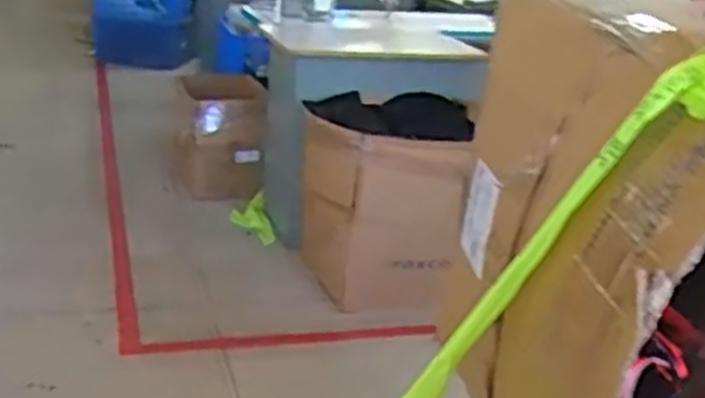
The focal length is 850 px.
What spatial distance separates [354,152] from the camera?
257.5 cm

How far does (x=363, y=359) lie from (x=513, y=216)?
152.4 cm

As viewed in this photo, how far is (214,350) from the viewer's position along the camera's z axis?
2.331 m

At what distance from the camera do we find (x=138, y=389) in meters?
2.143

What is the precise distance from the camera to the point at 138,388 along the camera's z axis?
7.042 ft

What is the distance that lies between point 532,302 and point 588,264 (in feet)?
0.325

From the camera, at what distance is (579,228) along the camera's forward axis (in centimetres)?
62.1

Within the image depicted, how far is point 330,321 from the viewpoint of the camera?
2.692 metres

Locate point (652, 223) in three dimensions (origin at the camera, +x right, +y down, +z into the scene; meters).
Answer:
(0.192, 0.015, 0.544)

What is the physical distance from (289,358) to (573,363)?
171.8cm

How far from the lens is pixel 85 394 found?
208.4 centimetres

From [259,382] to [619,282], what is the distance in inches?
67.88

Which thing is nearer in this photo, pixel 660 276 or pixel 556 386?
pixel 660 276

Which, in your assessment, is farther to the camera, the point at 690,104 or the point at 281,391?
the point at 281,391

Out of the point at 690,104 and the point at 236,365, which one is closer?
the point at 690,104

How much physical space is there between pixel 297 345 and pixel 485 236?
1.575m

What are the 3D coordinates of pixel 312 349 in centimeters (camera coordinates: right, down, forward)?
(-11.0, 40.8, 230.4)

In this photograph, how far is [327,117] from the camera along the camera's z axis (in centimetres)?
270.7

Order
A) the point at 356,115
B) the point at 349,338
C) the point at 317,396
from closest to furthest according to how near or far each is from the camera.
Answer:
the point at 317,396, the point at 349,338, the point at 356,115

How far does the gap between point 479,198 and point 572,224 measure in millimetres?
221

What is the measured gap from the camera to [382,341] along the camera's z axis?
2.292 metres

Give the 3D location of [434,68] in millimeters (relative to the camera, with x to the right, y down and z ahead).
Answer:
(275, -437, 2866)

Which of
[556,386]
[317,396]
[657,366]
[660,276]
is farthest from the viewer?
[317,396]
